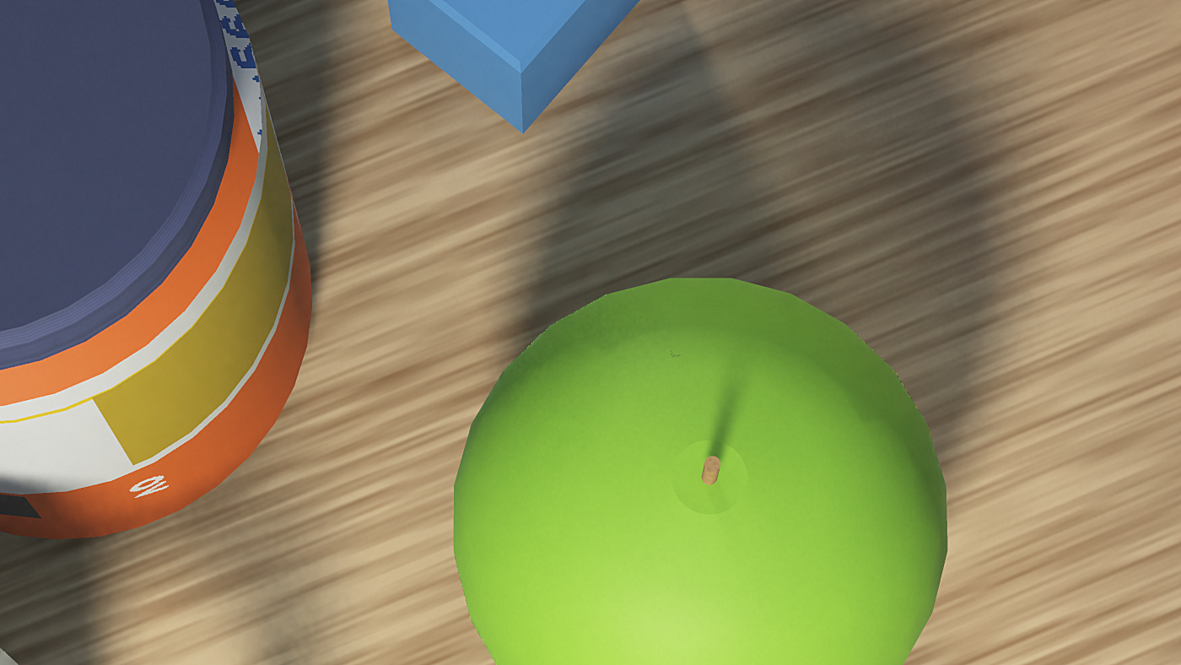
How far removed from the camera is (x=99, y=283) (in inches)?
18.39

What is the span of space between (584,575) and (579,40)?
0.120 m

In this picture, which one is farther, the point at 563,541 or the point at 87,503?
the point at 87,503

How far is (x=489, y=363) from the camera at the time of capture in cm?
59.9

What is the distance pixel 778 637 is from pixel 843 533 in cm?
1.9

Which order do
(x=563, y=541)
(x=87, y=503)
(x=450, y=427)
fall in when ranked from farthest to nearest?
(x=450, y=427)
(x=87, y=503)
(x=563, y=541)

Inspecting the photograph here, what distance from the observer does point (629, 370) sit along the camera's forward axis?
20.67 inches

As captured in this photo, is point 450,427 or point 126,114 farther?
point 450,427

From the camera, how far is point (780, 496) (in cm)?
51.6

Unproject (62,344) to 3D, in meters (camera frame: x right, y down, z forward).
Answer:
(-0.076, 0.002, 0.475)

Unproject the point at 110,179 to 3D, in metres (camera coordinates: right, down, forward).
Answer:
(-0.069, -0.022, 0.471)

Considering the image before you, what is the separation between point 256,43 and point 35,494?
11.0cm

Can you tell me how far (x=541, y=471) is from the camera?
523 mm

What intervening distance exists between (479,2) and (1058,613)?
0.150m

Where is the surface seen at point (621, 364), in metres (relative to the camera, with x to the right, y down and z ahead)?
(0.005, 0.005, 0.526)

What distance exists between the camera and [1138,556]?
0.591m

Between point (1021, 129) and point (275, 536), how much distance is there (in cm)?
15.7

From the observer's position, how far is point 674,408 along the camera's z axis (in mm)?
520

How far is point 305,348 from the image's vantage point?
1.943 feet

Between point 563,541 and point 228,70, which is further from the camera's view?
point 563,541

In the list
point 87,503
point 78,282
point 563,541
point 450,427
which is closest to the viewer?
point 78,282

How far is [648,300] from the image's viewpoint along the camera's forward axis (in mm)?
538

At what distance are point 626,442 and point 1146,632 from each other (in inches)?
4.82
